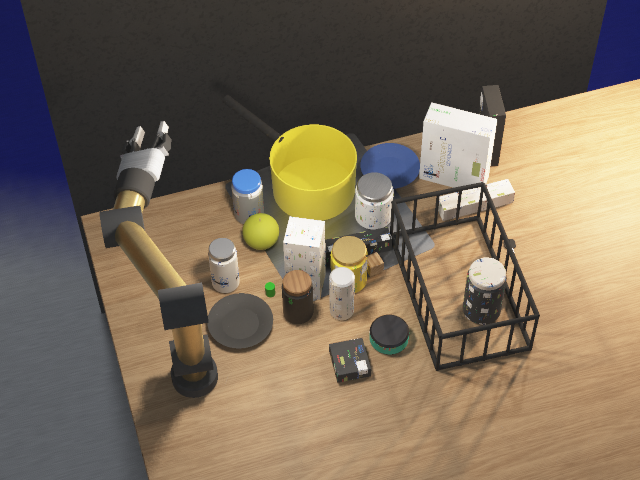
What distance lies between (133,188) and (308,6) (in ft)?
2.655

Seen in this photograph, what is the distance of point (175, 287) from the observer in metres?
2.348

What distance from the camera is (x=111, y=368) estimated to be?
375.3 cm

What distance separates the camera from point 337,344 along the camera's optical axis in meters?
2.769

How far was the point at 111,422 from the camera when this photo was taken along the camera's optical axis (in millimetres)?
3647

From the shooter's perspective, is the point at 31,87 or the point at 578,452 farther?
the point at 31,87

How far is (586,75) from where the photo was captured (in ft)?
12.106

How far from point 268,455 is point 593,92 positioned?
50.23 inches

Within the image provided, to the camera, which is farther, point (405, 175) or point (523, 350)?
point (405, 175)

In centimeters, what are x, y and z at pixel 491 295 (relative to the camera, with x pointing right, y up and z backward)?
(36.1, -11.7, -273.5)

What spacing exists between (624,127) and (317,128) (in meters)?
0.761

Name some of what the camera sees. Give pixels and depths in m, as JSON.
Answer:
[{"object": "jar", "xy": [247, 194], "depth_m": 2.911}]

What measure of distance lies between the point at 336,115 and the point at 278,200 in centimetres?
55.7

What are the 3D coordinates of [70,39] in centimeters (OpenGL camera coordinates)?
(-57.6, 46.3, -300.0)

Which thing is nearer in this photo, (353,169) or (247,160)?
(353,169)

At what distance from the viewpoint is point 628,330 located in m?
2.819

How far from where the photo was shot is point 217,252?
2790mm

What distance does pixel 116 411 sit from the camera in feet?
12.033
